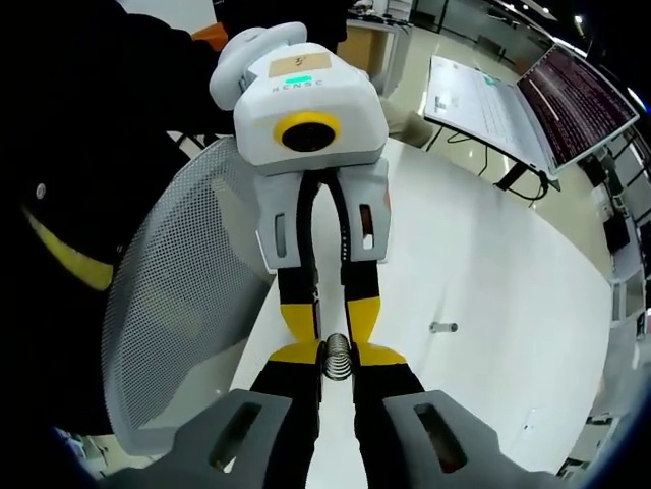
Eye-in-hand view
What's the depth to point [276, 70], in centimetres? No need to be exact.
Point [276, 70] sits about 6 cm away.

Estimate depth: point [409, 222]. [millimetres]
Roughly 327 mm.

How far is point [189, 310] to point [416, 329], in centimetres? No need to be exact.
I get 30 cm.

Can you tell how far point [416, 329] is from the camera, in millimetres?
Point [416, 329] sits about 272 mm away.

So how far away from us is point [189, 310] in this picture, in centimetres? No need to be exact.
About 22 cm.

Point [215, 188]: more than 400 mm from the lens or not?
No.

